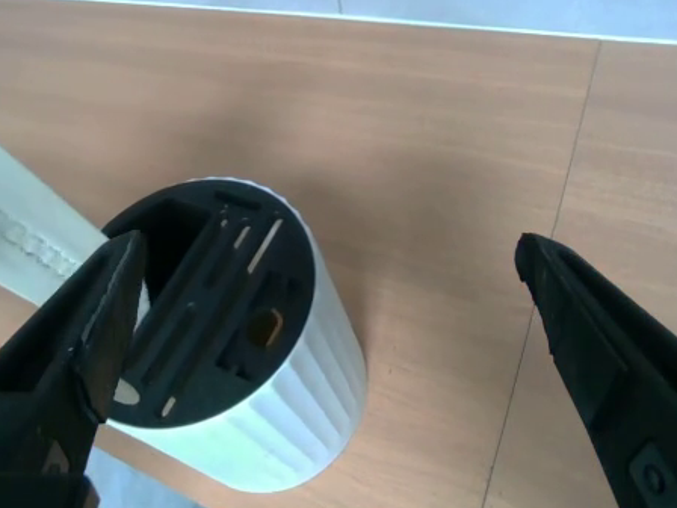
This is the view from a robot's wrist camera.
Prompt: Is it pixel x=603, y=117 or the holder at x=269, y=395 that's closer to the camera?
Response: Should be the holder at x=269, y=395.

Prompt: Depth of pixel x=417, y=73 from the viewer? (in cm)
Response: Approximately 60.3 centimeters.

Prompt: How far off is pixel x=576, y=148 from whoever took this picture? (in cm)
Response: Roughly 51.2 centimeters.

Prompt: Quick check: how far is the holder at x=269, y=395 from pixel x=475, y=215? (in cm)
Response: About 32.1 centimeters.

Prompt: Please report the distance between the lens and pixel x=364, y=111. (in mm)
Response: Depth: 583 millimeters.

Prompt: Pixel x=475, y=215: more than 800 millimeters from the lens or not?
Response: Nope

